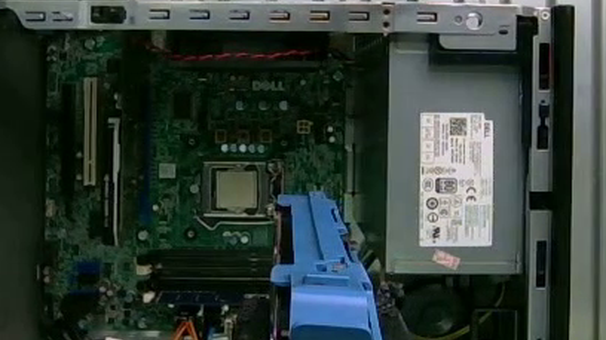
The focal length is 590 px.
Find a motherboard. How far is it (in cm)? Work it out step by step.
Location: (173, 150)
Opposite edges: (46, 183), (343, 187)
Size in pixels = sqrt((343 - 46)**2 + (187 - 183)**2) = 297 px
Physical size ~ 24.1 cm
Depth = focal length * physical size / size in pixels = 590 * 24.1 / 297 = 47.9 cm
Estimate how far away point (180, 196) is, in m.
0.476
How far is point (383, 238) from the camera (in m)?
0.345
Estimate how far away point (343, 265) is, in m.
0.161
